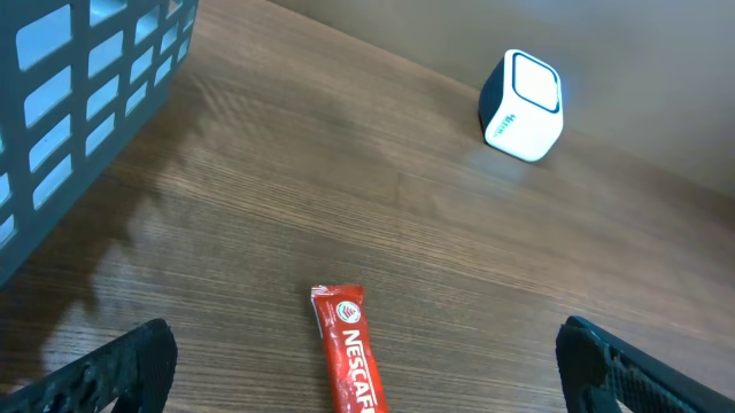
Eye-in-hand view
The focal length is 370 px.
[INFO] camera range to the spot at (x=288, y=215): 26.7 centimeters
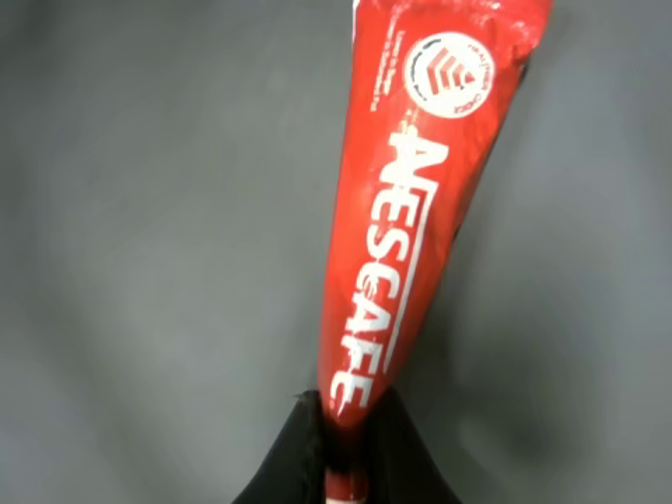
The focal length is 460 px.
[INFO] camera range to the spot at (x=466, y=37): 7.6 centimeters
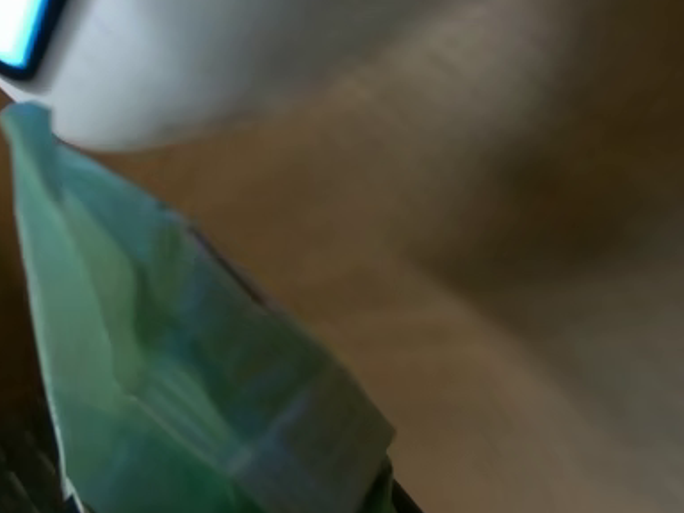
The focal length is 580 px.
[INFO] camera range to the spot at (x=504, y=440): 16.3 centimeters
